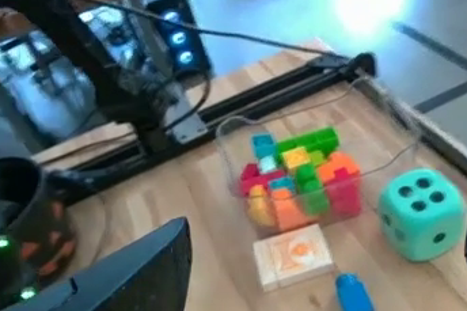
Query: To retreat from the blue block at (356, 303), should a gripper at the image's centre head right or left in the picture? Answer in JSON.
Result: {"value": "left"}
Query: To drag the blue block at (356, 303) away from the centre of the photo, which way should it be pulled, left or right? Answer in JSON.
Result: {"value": "right"}
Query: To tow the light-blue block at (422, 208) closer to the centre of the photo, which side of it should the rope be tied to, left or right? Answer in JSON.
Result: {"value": "left"}
